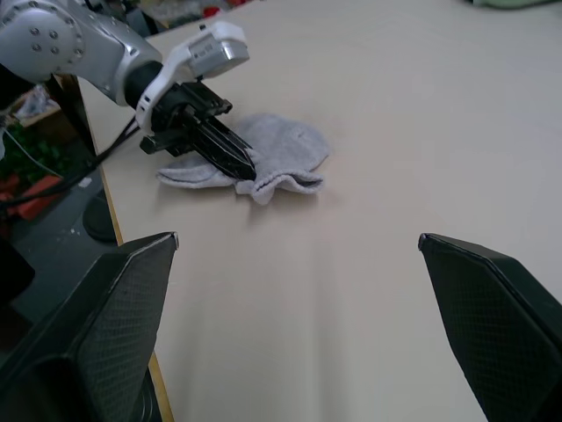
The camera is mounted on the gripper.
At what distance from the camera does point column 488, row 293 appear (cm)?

7.0 centimeters

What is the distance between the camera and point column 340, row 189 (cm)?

29.7 centimeters

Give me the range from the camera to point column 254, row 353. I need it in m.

0.213 meters

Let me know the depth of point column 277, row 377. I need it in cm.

20.1 centimeters

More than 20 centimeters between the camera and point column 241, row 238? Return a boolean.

True

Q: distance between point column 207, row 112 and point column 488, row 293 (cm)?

28.1 centimeters

